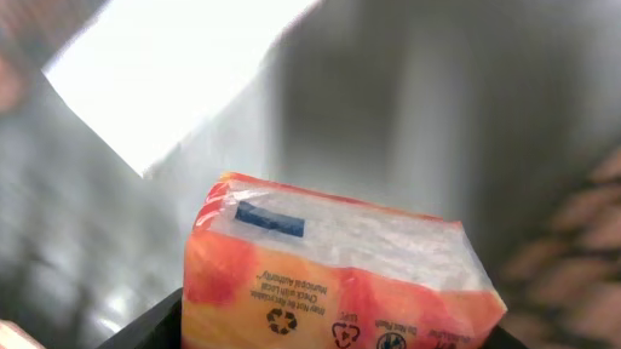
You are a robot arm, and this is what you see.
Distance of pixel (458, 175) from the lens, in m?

0.204 meters or so.

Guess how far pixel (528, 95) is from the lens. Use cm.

It's roughly 20.0 centimeters from the lens.

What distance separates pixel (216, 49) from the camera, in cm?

Depth: 18.6 centimeters.

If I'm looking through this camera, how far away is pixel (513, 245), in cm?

19.8 centimeters.

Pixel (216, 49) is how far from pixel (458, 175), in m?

My estimate is 0.137 meters.

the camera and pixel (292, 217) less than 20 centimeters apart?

Yes

